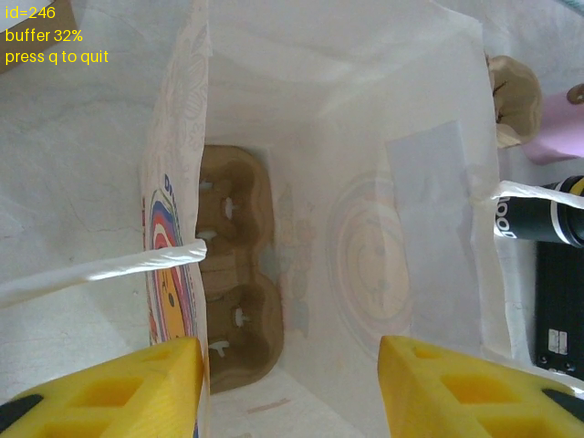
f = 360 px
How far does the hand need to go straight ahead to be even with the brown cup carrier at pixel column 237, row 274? 20.9 centimetres
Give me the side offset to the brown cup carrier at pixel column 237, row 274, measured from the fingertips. 4.6 centimetres to the left
